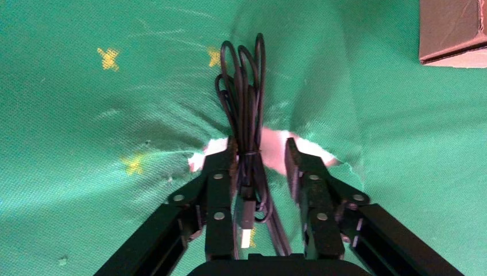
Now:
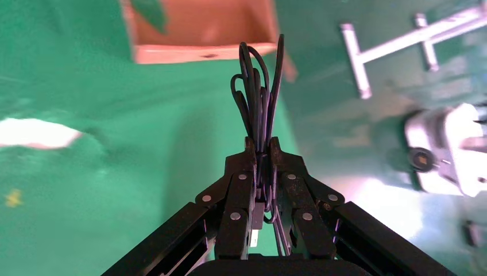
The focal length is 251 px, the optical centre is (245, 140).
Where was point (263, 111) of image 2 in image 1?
moved
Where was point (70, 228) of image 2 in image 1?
out of view
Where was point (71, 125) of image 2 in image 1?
[329, 147]
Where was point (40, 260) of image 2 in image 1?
out of view
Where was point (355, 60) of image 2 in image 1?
out of view
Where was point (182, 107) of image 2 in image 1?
[468, 141]
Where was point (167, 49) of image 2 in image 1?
out of view
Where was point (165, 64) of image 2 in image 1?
[458, 70]
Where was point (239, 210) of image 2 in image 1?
on the gripper
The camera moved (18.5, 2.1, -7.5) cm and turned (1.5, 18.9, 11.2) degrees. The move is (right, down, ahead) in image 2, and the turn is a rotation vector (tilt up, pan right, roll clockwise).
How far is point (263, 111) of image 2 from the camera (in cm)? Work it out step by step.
In image 1: it moved, so can't triangulate
Estimated depth: about 15.1 cm
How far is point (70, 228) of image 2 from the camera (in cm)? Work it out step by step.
In image 1: out of view, so can't triangulate
Estimated depth: about 26.1 cm
